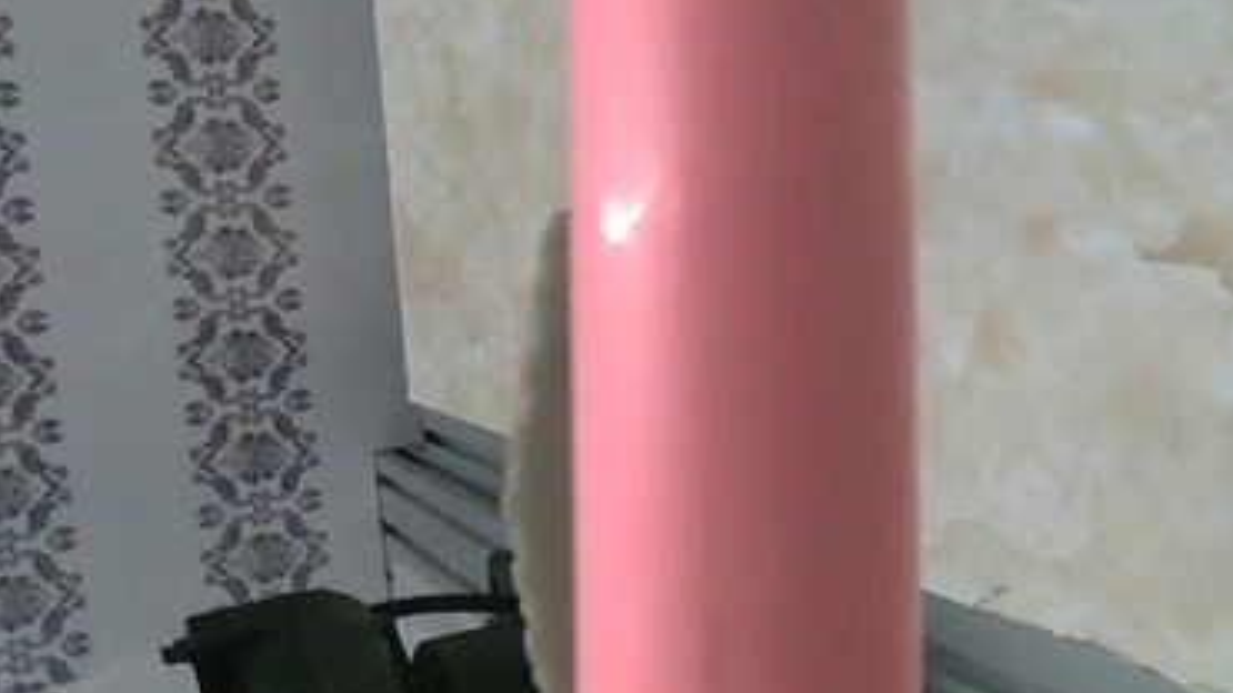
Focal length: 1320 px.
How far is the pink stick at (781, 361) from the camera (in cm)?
4.8
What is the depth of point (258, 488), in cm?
75.9
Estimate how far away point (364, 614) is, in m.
0.472
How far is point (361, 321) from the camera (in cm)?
78.0
